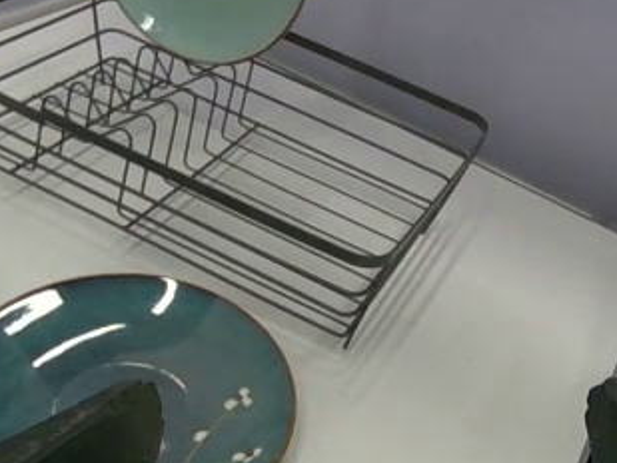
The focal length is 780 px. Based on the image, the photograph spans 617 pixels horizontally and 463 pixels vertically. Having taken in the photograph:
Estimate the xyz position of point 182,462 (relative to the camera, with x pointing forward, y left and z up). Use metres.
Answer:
(0.483, 0.077, -0.142)

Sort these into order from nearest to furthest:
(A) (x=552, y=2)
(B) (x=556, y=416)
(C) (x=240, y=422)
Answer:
1. (C) (x=240, y=422)
2. (B) (x=556, y=416)
3. (A) (x=552, y=2)

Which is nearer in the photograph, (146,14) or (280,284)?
(280,284)

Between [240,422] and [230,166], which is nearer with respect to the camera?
[240,422]

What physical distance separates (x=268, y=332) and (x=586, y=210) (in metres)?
0.44

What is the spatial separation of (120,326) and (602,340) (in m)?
0.39

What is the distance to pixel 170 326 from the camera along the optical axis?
55.6 centimetres

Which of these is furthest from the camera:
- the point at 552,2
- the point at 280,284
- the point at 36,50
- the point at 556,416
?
the point at 36,50

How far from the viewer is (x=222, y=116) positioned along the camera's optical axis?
80.9 cm

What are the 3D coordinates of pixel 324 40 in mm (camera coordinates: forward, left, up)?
(933, -21, 220)

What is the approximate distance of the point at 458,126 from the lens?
886 mm

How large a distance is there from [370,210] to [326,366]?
20.4 centimetres

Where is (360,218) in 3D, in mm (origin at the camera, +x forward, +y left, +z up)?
(719, -49, 11)

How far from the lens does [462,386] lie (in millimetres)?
578

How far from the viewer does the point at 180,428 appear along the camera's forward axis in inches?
19.88

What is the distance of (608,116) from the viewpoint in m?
0.79

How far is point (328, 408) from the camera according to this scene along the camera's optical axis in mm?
543

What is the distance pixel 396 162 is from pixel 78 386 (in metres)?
0.41

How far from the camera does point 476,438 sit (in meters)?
0.54

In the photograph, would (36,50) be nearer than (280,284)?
No

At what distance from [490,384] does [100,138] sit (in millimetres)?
349

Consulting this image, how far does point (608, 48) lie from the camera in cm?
76.0

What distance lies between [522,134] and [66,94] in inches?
18.37
